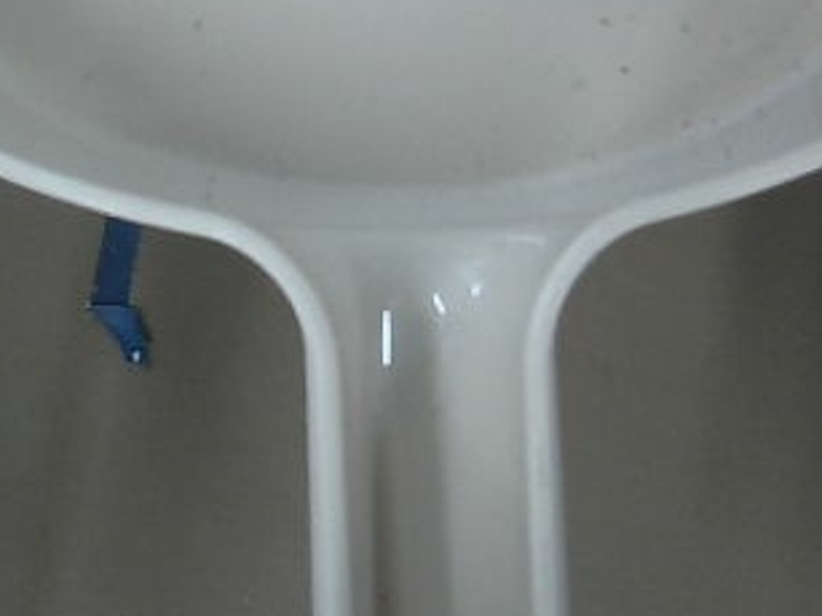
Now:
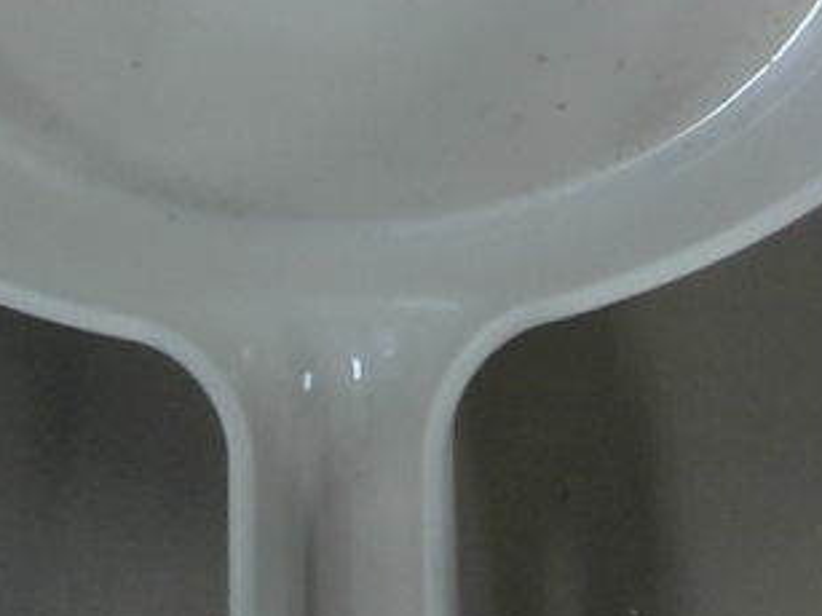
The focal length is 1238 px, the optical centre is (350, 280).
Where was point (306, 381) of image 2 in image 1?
moved
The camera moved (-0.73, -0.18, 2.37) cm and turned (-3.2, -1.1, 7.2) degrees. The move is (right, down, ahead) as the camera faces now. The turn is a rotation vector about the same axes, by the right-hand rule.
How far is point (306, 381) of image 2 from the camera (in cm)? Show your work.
Match in image 1: it moved, so can't triangulate
Estimated depth ~ 19.7 cm
